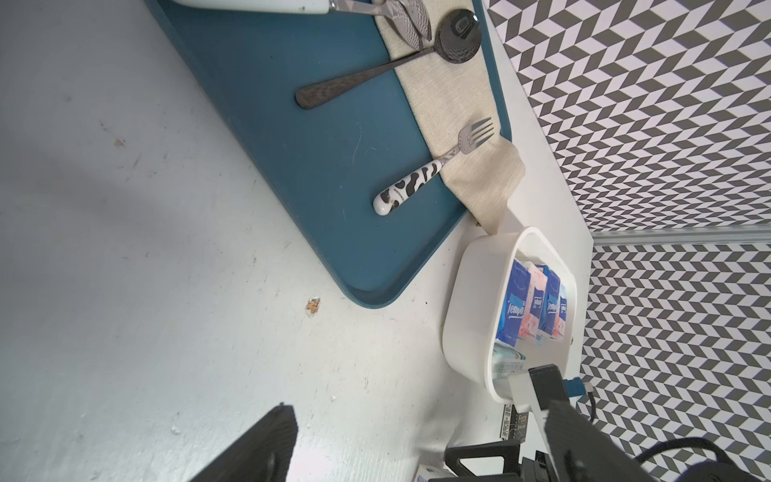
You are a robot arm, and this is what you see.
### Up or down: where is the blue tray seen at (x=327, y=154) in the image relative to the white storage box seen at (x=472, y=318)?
up

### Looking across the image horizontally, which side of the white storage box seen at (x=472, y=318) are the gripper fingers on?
left

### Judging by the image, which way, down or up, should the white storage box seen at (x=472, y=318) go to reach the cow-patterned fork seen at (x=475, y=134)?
up

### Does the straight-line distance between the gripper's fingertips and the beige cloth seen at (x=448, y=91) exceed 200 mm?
yes

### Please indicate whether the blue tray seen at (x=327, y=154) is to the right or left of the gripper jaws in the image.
left

